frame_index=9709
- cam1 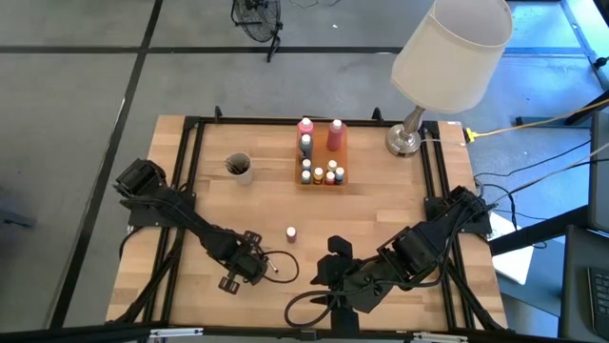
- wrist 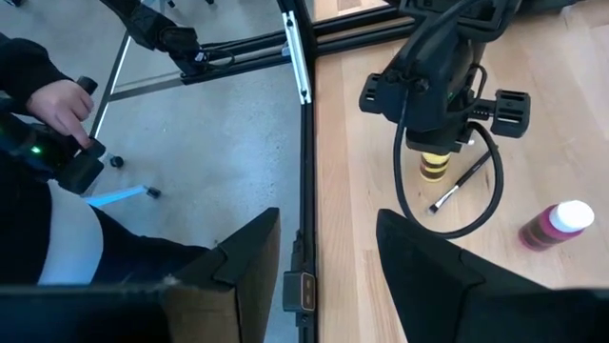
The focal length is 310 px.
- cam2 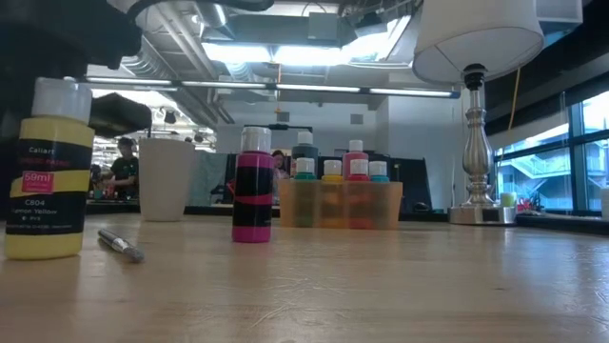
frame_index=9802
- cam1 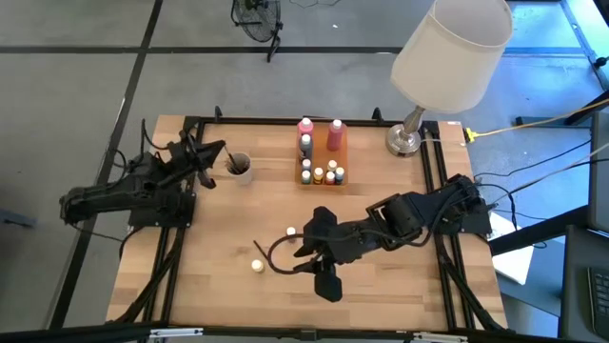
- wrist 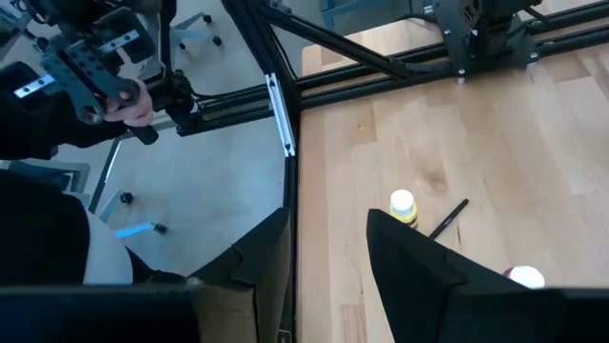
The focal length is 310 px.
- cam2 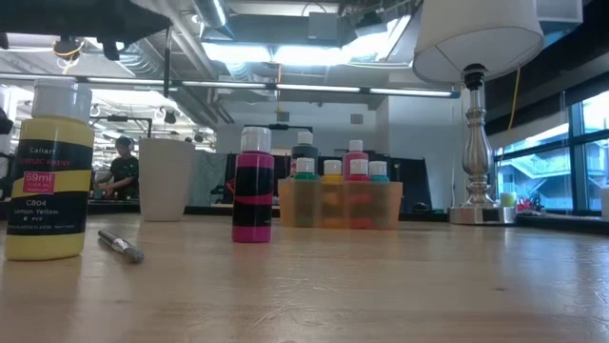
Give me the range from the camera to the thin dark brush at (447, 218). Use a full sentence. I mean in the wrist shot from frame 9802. The camera sees the thin dark brush at (447, 218) at a depth of 0.43 meters.
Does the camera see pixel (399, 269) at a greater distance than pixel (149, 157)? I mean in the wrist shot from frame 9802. nope
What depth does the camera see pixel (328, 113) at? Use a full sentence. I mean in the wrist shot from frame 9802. The camera sees pixel (328, 113) at a depth of 0.61 meters.
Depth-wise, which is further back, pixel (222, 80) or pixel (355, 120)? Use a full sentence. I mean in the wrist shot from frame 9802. Between pixel (222, 80) and pixel (355, 120), the greater distance from the camera belongs to pixel (222, 80).
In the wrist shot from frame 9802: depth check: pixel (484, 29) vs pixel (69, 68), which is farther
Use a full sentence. Of pixel (484, 29) and pixel (69, 68), the one farther from the camera is pixel (484, 29).
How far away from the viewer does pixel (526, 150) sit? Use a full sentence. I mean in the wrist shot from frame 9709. Pixel (526, 150) appears at a camera distance of 0.41 meters.
